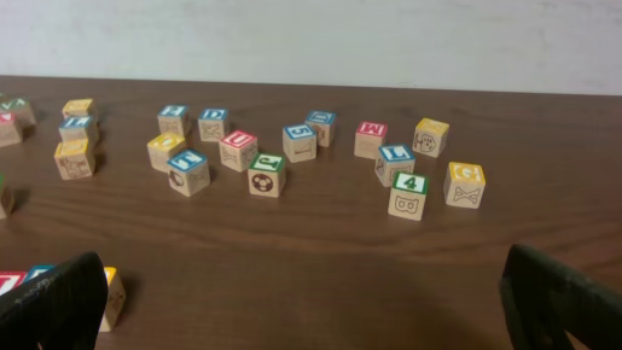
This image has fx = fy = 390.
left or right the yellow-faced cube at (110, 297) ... Left.
